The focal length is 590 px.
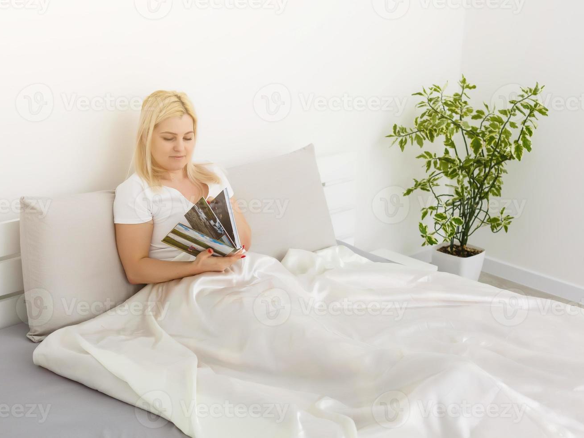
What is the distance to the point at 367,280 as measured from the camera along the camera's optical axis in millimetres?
2165

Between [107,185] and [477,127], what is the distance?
7.02ft

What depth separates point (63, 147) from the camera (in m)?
2.07

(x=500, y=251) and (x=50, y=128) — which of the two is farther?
(x=500, y=251)

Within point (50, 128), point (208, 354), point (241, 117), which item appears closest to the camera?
point (208, 354)

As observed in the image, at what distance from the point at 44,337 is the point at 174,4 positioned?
1276mm

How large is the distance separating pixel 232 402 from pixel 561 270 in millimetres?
2347

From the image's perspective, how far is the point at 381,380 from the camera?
1.44 metres

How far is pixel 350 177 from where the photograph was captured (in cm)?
292

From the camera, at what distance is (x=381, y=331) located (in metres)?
1.79

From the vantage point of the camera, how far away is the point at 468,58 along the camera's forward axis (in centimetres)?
338

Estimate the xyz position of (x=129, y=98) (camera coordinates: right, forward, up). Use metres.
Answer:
(-0.60, 2.19, 0.45)

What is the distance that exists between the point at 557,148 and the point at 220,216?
208 cm

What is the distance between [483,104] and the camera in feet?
11.2

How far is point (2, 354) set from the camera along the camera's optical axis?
1794 mm

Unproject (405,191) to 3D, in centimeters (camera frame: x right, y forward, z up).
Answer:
(64, 331, 16)

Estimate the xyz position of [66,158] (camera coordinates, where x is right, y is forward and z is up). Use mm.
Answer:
(-791, 2082, 211)

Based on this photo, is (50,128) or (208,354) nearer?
(208,354)

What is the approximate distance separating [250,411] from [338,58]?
1896 millimetres

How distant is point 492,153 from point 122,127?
183cm

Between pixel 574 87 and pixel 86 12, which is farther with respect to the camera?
pixel 574 87

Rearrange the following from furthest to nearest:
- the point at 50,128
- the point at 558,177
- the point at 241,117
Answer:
1. the point at 558,177
2. the point at 241,117
3. the point at 50,128

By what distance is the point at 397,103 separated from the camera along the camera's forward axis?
315 centimetres
